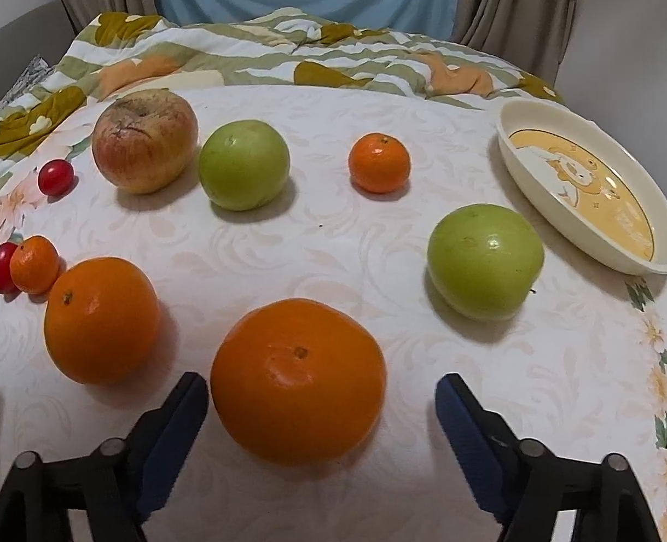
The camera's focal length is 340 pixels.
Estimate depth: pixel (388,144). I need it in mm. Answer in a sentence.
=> The z-distance from the camera to pixel (388,144) is 183mm.
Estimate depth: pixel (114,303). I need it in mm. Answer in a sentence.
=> The z-distance from the camera to pixel (114,303) is 108mm.
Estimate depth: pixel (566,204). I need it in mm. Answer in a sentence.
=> The z-distance from the camera to pixel (566,204) is 159mm.
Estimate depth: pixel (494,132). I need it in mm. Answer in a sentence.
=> The z-distance from the camera to pixel (494,132) is 262mm.
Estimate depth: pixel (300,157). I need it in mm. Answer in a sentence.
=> The z-distance from the camera to pixel (300,157) is 220mm.
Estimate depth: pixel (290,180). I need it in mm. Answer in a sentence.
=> The z-distance from the camera to pixel (290,180) is 206mm.
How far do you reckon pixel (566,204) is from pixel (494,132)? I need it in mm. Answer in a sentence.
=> distance from pixel (566,204) to pixel (494,132) is roughly 135mm
